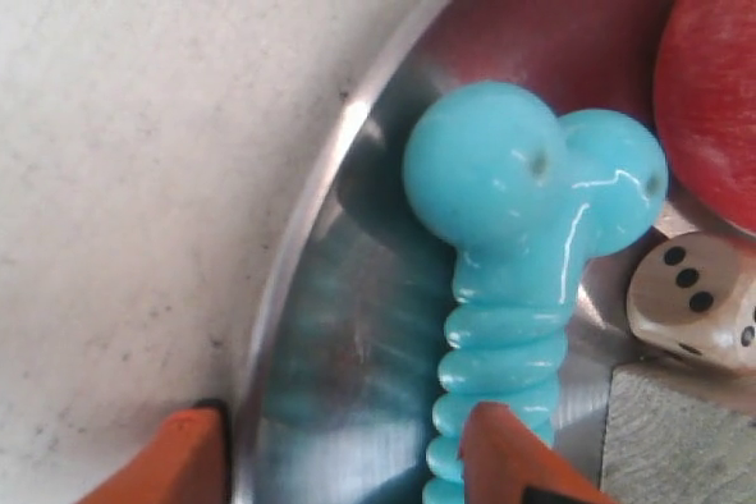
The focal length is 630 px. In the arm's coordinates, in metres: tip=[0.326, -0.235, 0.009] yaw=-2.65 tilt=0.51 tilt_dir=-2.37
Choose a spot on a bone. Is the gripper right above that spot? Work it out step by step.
Bone: pixel (500, 294)
Spot straight below the gripper: (339, 434)
Offset right in the picture ≈ 0.026 m
Offset up in the picture ≈ 0.029 m
Picture right, in the arm's axes = (cos(yaw), sin(yaw)) = (cos(-2.65), sin(-2.65)) = (-0.882, -0.472)
Picture up, in the arm's axes = (-sin(yaw), cos(yaw)) = (0.472, -0.882)
Move = offset right · picture right + offset up · picture up = 0.026 · (-0.882, -0.472) + 0.029 · (0.472, -0.882) = (-0.009, -0.038) m
New position = tip + move = (0.326, -0.235) + (-0.009, -0.038) = (0.317, -0.273) m
Length of the move = √((-0.009)² + (-0.038)²) = 0.039 m
Lined up (within 0.02 m)? 0.039 ≥ 0.02, so no
